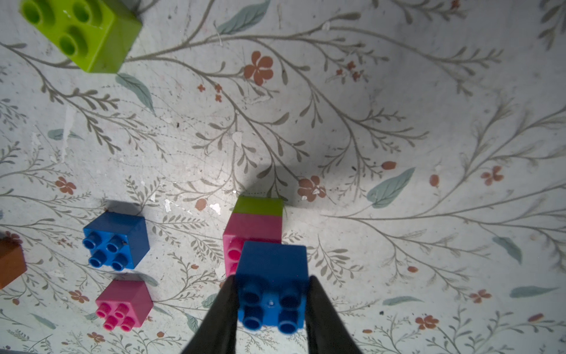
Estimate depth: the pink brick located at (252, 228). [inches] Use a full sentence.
Looking through the camera, the pink brick located at (252, 228) is about 4.5 in away.
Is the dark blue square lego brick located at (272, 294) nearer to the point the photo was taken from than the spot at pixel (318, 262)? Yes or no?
Yes.
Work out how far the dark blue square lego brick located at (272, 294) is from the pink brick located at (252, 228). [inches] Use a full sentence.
The real-world distance between the dark blue square lego brick located at (272, 294) and the pink brick located at (252, 228) is approximately 1.4 in.
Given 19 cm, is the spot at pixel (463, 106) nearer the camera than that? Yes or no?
Yes.
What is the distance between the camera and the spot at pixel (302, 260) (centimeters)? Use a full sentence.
From where the picture was taken, the spot at pixel (302, 260) is about 9.3 cm away.
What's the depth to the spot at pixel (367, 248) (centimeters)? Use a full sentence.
The spot at pixel (367, 248) lies at roughly 14.9 cm from the camera.
